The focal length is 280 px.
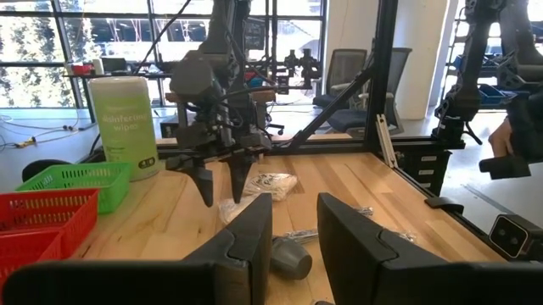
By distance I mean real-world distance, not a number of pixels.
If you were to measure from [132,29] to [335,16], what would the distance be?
279.6 centimetres

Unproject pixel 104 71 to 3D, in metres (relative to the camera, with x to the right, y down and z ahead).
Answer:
(-2.047, -1.018, 3.308)

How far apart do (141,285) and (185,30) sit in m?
4.17

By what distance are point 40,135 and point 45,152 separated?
834 mm

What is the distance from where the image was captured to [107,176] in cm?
54.6

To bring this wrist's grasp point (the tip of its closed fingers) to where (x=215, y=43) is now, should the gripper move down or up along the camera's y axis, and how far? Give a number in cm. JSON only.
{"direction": "up", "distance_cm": 22.1}

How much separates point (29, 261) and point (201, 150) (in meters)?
0.26

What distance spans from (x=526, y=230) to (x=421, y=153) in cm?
45.8

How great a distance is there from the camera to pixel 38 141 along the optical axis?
3463 millimetres

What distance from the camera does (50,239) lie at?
13.12 inches

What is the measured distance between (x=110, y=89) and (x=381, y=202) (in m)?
0.55

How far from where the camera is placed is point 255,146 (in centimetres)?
42.1

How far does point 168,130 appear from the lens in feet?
8.21

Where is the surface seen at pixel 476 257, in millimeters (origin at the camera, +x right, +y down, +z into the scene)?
(279, 140, 373)

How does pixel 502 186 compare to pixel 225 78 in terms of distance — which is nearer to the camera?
pixel 225 78

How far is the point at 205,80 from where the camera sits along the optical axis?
39.3 centimetres

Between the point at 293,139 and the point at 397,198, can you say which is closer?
the point at 397,198

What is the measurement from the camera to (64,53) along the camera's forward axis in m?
3.76

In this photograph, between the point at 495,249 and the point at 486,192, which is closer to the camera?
the point at 495,249

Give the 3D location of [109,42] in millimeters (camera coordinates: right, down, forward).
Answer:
(-2250, -1551, 3746)

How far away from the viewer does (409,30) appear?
12.687 feet

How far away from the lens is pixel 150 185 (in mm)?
576

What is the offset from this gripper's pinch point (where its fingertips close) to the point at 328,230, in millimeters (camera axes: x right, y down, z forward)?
(8, 5, -21)

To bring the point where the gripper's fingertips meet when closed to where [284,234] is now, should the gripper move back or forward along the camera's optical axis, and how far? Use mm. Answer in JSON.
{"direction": "forward", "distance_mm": 311}

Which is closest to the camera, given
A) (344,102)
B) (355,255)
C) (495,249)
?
(355,255)

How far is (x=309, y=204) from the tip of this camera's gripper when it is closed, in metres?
0.41

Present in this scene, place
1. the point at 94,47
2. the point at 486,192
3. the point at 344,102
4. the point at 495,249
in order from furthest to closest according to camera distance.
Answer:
the point at 94,47, the point at 486,192, the point at 344,102, the point at 495,249
